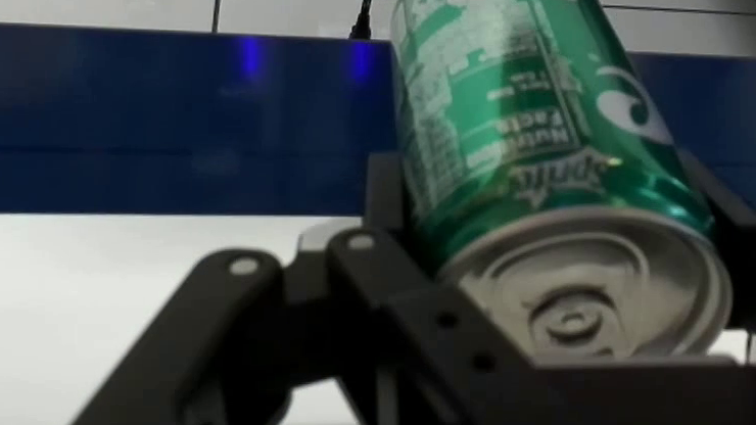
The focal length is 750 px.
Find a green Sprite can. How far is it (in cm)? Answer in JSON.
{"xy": [558, 209], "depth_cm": 12.4}
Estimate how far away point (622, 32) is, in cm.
79.7
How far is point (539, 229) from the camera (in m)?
0.124
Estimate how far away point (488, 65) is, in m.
0.151
